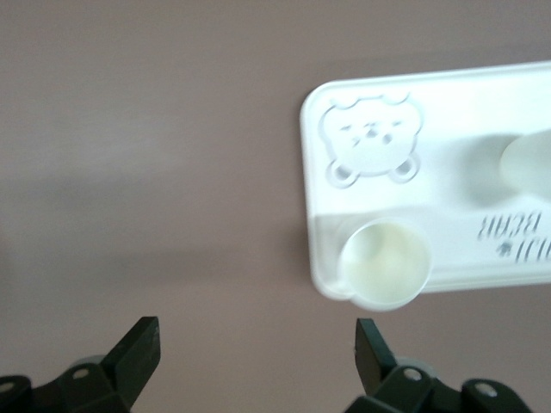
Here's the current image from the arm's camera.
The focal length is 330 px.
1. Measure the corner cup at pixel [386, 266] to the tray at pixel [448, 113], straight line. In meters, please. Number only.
0.169
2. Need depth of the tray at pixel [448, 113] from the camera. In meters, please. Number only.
0.332
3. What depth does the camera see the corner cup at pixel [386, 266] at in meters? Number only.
0.359
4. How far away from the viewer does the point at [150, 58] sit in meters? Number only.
0.328
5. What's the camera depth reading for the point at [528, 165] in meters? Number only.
0.313
